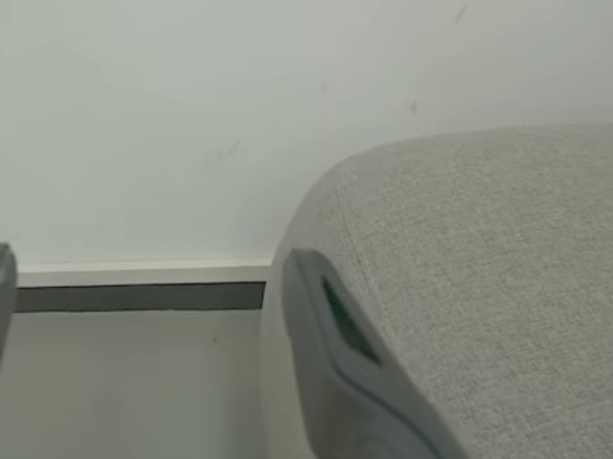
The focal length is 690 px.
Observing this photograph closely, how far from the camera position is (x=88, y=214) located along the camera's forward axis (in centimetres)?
73.6

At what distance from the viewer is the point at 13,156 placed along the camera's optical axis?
0.684 metres

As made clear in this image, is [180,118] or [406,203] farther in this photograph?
[180,118]

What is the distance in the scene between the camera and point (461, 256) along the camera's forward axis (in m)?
0.357

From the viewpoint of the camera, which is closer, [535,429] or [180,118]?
[535,429]

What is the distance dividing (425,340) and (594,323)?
0.218 feet

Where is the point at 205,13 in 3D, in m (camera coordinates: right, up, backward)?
(-0.096, 0.205, -0.634)

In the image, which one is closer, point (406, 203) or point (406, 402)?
point (406, 402)

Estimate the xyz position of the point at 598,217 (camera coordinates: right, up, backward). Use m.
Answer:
(0.139, 0.006, -0.367)

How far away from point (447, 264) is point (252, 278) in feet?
1.544

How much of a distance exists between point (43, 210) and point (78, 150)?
0.293 feet

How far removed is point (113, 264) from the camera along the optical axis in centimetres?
77.5

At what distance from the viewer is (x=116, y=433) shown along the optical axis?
66.8 cm

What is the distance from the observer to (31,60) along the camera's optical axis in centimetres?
63.1

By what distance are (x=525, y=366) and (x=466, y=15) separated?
463 mm

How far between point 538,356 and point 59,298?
24.78 inches

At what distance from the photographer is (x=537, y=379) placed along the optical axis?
28.9 cm

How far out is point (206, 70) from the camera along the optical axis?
66.6cm

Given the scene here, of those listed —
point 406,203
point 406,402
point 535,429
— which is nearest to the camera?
point 406,402

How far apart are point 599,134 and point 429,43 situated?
0.267m

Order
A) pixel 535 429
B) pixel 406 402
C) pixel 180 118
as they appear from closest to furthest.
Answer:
1. pixel 406 402
2. pixel 535 429
3. pixel 180 118

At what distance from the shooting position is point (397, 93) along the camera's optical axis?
0.710 metres

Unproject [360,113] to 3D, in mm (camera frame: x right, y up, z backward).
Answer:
(50, 119, -716)
